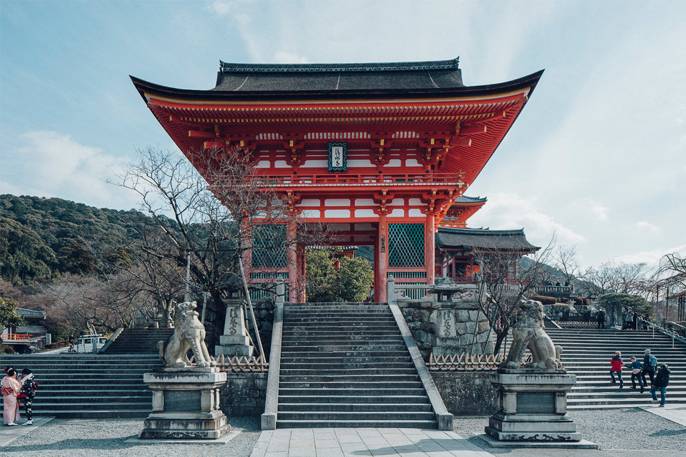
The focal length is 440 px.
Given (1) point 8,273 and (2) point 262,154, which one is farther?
(1) point 8,273

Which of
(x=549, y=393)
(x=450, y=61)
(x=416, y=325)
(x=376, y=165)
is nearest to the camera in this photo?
(x=549, y=393)

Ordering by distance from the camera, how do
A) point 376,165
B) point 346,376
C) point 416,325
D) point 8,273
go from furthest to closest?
point 8,273 → point 376,165 → point 416,325 → point 346,376

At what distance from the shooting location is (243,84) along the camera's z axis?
70.8 ft

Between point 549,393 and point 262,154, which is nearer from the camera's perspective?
point 549,393

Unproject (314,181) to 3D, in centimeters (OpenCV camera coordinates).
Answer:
(-113, -191, 1775)

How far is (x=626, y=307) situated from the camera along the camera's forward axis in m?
24.5

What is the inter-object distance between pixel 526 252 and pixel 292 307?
927 inches

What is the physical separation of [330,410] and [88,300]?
25.7 m

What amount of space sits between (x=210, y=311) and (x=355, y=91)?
9582 mm

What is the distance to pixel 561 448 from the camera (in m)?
8.14

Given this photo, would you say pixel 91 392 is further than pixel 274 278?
No

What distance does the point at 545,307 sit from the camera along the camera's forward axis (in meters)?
27.7

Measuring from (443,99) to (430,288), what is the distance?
7.13m

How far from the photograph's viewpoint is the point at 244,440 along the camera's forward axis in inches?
341

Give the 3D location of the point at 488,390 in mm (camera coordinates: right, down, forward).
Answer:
(3855, 4276, 11680)

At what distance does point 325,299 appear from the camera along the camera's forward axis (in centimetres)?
2672

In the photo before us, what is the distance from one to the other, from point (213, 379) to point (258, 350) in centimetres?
556

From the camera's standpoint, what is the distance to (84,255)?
47875mm

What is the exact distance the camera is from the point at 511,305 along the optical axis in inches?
643

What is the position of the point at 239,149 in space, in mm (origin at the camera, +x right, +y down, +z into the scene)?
(-4289, -3285, 18297)

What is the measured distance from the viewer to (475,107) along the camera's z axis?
1706 cm

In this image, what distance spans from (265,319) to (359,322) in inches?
132
